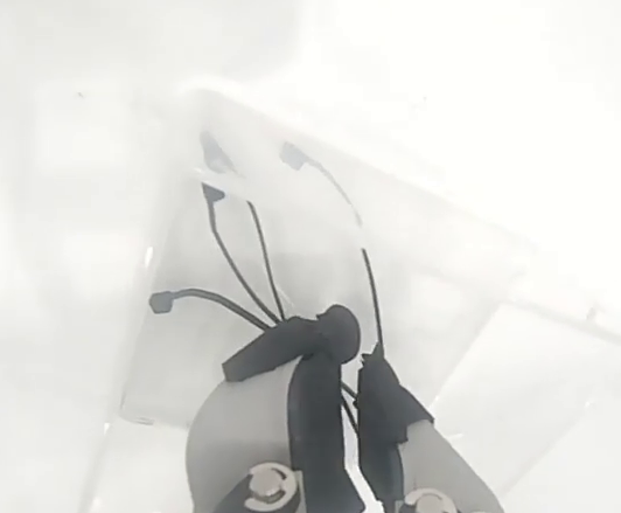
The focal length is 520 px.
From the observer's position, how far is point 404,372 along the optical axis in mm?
150

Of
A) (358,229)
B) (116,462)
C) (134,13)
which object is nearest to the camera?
(134,13)

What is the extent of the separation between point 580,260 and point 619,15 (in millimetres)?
55

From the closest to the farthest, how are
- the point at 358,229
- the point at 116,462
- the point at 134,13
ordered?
the point at 134,13 → the point at 358,229 → the point at 116,462

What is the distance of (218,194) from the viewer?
12.2cm

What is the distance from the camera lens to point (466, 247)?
0.13 metres

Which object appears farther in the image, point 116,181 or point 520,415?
point 520,415

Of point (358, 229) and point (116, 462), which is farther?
point (116, 462)

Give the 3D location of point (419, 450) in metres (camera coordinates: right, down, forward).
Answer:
(0.023, 0.040, 0.100)

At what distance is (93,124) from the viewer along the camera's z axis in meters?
0.11

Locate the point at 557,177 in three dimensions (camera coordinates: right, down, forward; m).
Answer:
(0.060, -0.018, 0.127)

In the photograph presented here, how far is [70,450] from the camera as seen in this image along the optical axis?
150 millimetres

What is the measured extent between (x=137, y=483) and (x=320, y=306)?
8.5 cm

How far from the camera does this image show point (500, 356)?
151mm

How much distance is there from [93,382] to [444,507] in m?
0.10

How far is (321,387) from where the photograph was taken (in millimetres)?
115

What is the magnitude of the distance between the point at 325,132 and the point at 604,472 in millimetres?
171

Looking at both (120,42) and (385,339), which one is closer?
(120,42)

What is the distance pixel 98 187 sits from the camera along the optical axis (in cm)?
11.9

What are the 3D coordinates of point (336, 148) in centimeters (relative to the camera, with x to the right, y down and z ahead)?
(0.7, -2.1, 12.0)

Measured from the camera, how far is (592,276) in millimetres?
141

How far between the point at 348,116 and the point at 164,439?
0.10 metres

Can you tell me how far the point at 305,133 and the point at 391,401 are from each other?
60 millimetres
